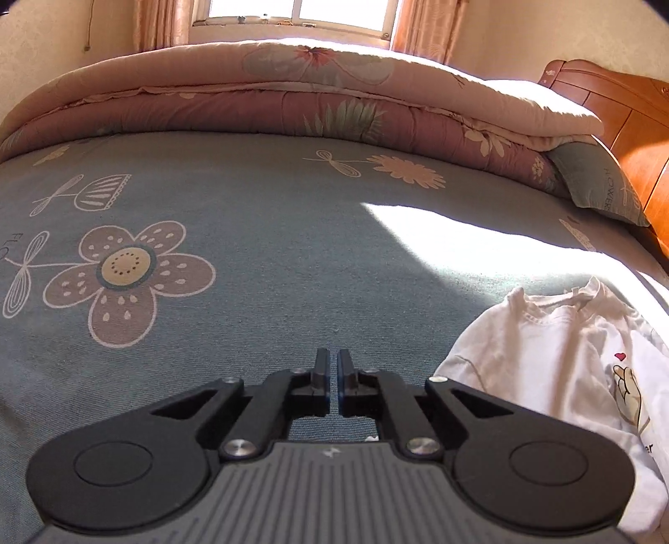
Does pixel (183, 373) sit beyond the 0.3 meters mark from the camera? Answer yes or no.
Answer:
No
